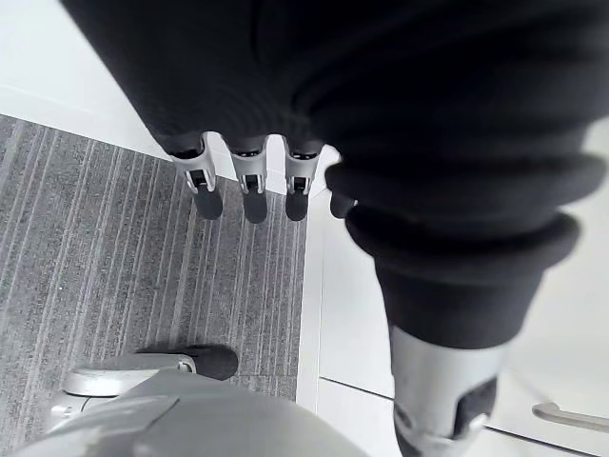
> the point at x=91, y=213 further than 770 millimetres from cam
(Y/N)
N
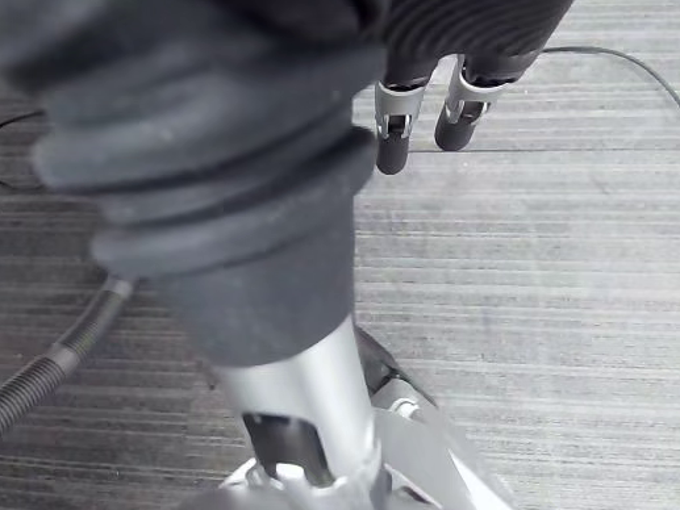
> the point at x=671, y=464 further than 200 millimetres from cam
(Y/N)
Y
